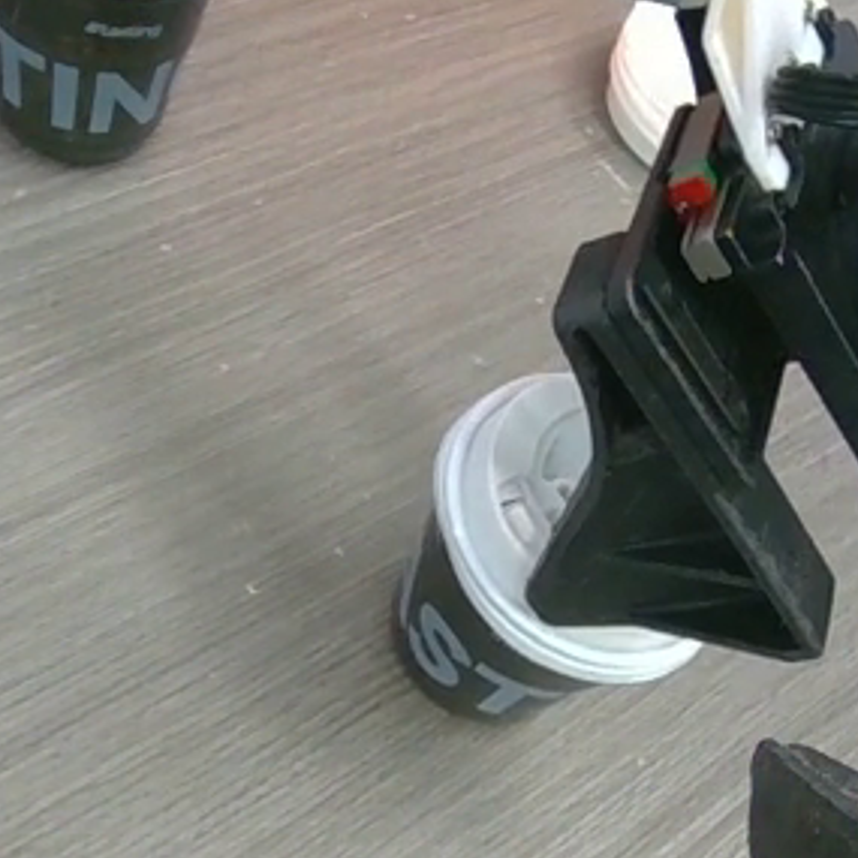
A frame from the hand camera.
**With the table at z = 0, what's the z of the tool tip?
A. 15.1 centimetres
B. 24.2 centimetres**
B. 24.2 centimetres

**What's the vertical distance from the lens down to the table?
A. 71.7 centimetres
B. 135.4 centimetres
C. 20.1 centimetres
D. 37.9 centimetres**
D. 37.9 centimetres

